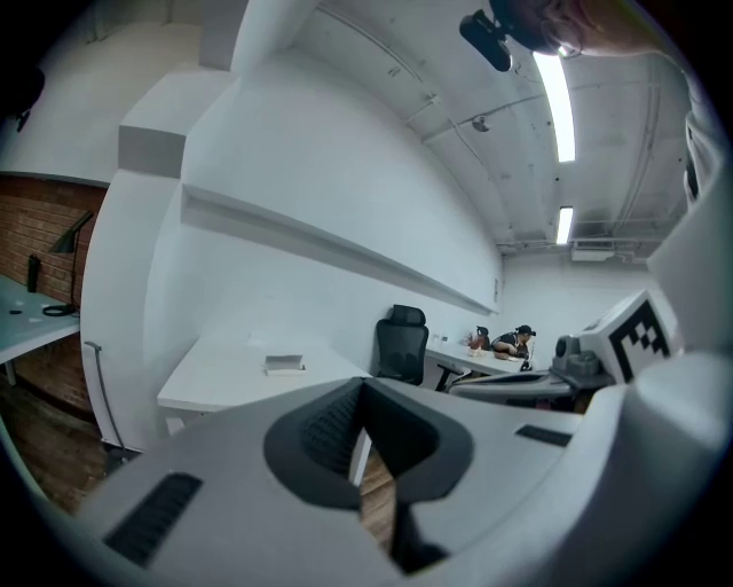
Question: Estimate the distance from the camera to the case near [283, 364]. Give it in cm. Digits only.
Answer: 66.5

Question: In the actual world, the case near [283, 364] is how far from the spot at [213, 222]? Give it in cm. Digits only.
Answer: 82.1

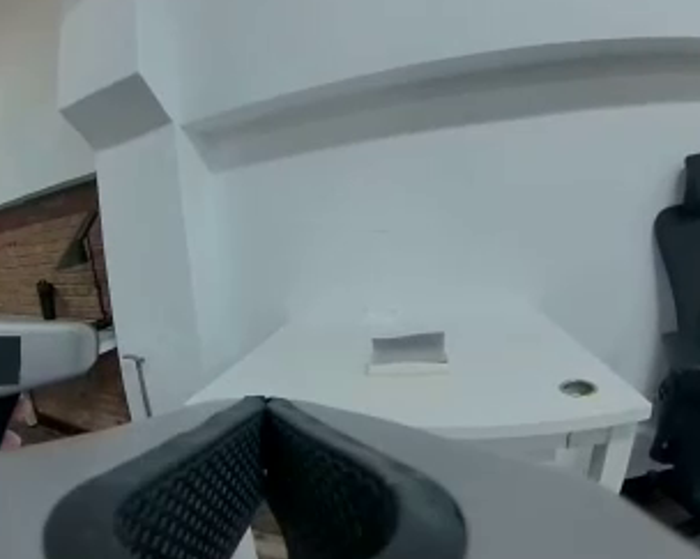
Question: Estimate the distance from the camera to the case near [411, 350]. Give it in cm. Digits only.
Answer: 78.8

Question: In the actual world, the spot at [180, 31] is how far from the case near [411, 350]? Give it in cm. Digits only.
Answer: 122.0

